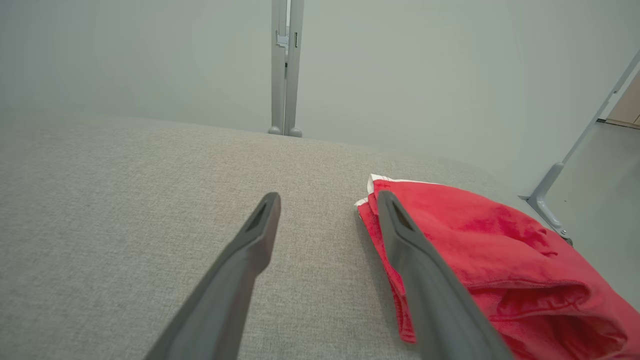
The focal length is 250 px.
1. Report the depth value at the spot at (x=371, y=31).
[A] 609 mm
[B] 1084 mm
[A] 609 mm
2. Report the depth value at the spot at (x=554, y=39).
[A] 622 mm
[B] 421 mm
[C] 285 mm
[A] 622 mm
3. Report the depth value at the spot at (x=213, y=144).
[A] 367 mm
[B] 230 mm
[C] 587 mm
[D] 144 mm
[A] 367 mm
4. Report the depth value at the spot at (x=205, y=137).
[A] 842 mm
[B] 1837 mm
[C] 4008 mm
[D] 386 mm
[D] 386 mm
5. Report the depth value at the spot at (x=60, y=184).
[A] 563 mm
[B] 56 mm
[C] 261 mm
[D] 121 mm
[C] 261 mm
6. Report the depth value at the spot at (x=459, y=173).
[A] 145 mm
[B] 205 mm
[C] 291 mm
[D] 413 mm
[D] 413 mm
